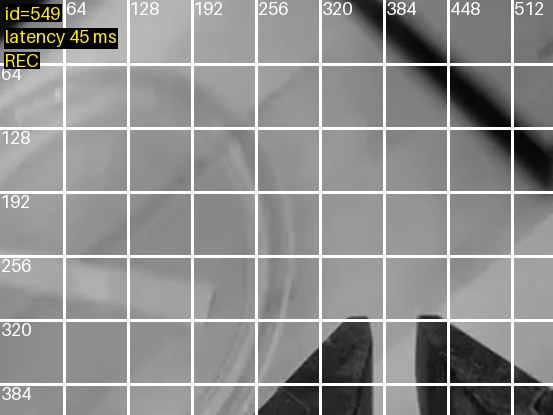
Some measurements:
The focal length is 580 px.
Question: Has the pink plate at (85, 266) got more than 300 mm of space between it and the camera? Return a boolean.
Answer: False

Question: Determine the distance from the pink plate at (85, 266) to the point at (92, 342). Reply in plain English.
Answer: The distance is about 29 mm.

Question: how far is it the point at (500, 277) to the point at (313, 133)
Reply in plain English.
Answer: Around 81 mm, point to point.

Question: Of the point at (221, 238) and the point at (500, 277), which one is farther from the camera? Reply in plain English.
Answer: The point at (221, 238) is deeper.

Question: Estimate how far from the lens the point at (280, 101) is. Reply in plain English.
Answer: Close to 214 mm.

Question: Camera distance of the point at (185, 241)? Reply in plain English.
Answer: Depth: 207 mm.

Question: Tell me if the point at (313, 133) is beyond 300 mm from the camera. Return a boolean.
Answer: False

